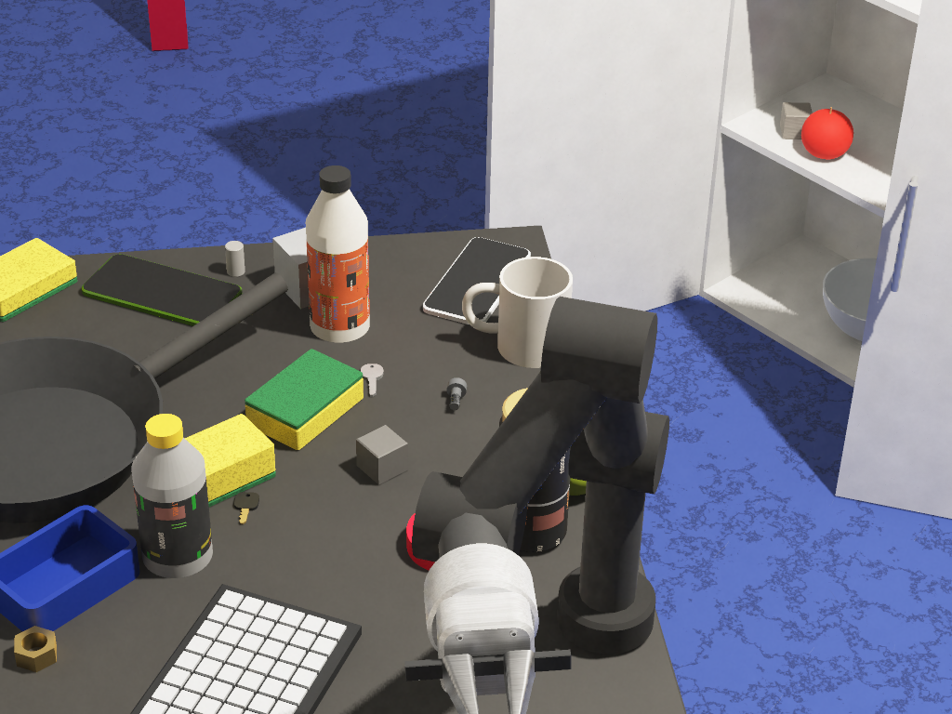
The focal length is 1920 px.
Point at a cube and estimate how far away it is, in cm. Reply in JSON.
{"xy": [382, 455], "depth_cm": 174.3}
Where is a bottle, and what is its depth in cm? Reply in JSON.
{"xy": [171, 501], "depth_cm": 160.7}
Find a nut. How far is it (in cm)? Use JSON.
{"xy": [33, 641], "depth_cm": 158.9}
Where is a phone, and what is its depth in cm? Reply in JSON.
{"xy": [159, 289], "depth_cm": 198.3}
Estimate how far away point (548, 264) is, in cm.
190.6
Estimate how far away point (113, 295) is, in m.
1.97
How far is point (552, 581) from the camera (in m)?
1.67
